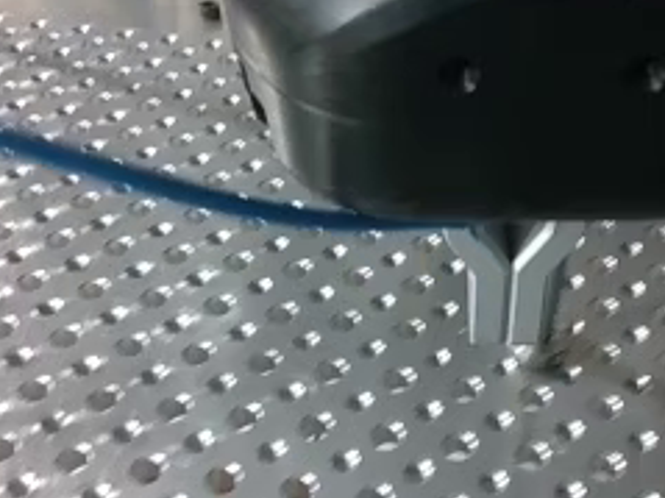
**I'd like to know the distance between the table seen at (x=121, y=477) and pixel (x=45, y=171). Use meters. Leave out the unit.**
0.138

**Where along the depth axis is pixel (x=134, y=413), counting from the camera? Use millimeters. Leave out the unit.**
242

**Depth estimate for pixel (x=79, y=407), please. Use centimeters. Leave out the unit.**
24.4

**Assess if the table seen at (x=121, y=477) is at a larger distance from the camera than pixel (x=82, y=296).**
No.

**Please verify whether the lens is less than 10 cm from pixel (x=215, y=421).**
No.

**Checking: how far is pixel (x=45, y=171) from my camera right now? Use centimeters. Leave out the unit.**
32.3

